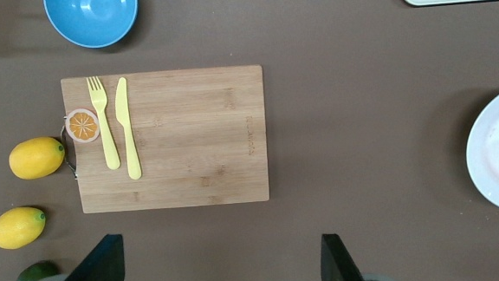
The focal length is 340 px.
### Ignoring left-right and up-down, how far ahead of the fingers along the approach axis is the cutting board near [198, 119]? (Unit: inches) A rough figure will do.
roughly 16 inches

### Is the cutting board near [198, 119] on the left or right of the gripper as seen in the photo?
left

